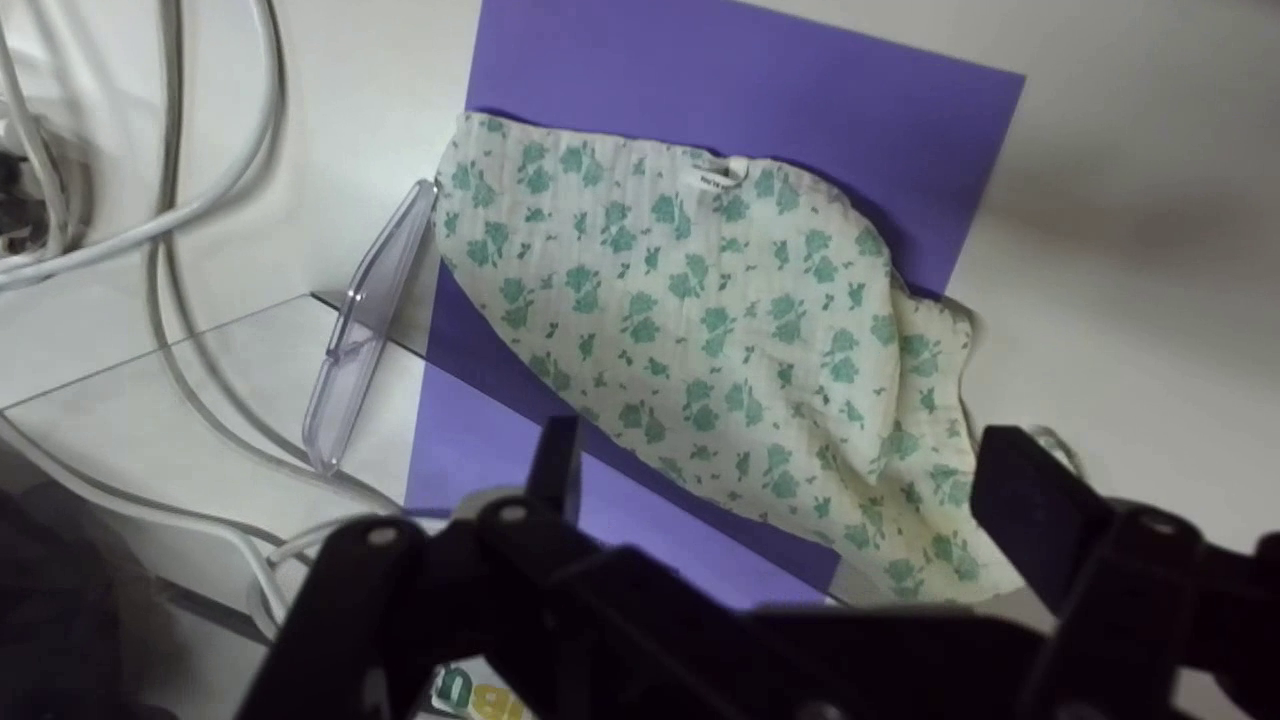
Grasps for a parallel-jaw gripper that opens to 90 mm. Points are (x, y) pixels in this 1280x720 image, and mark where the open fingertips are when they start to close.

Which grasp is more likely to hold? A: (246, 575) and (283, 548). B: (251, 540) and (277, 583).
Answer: A

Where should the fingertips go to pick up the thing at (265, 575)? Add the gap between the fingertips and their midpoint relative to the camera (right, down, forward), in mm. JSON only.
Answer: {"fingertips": [[247, 582], [289, 550]], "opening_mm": 44, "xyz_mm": [-246, 133, 481]}

